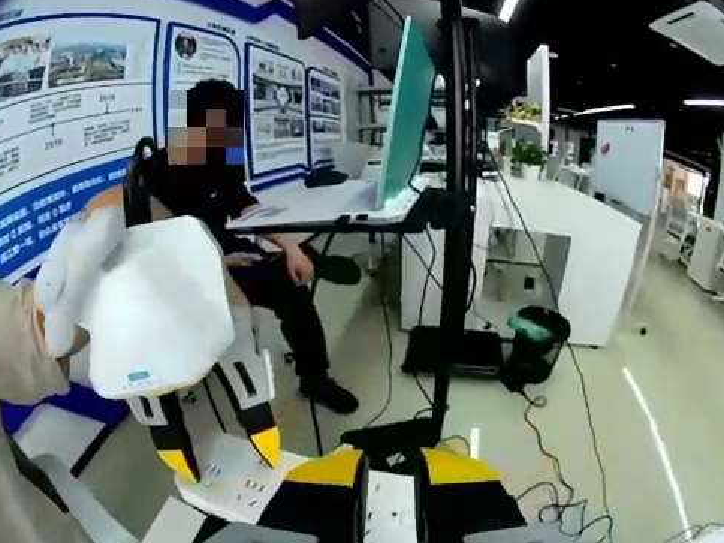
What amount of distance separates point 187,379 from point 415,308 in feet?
5.322

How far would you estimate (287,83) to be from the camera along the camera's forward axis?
2.382 meters

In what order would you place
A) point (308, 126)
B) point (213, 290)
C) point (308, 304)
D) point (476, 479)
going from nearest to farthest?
point (476, 479) → point (213, 290) → point (308, 304) → point (308, 126)

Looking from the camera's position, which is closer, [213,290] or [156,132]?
[213,290]

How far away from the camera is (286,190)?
2619 millimetres

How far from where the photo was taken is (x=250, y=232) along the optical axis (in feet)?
1.408

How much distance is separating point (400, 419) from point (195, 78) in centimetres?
208.1

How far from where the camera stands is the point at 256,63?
189.9cm

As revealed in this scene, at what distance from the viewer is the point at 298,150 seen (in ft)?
8.992

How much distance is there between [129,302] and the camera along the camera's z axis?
0.291 feet

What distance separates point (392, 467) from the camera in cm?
86.8

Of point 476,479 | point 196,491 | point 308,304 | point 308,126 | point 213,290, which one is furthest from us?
point 308,126

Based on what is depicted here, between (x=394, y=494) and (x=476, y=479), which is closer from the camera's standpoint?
(x=476, y=479)

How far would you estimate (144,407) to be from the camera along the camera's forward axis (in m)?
0.151

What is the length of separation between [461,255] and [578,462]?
0.968 meters

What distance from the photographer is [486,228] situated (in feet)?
4.349

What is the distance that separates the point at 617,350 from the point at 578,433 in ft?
2.532

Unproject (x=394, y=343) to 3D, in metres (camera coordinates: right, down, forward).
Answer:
(0.171, 0.384, 1.654)

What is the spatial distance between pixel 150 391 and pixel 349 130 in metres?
4.299

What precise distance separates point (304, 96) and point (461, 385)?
281.3 centimetres

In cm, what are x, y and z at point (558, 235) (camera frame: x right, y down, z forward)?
(92.9, -19.7, 129.4)

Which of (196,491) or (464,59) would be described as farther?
(464,59)

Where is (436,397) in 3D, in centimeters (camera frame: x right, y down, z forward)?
(17.7, 30.3, 70.6)
